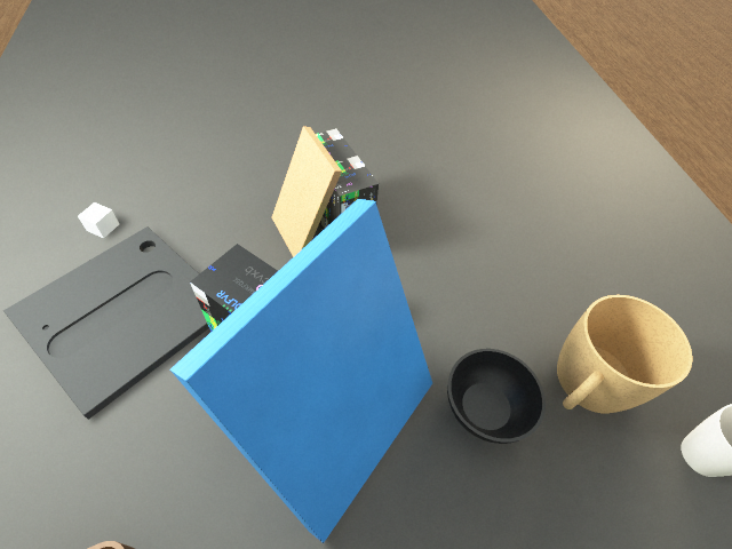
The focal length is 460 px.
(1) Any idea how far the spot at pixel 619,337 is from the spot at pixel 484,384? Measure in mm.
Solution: 154 mm
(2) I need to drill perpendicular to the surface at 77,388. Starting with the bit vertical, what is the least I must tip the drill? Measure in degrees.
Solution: 0°
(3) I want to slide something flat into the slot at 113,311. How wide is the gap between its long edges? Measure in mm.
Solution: 34 mm
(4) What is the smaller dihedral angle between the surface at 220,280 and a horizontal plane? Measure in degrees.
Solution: 0°
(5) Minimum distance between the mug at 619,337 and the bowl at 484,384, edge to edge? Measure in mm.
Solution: 18 mm
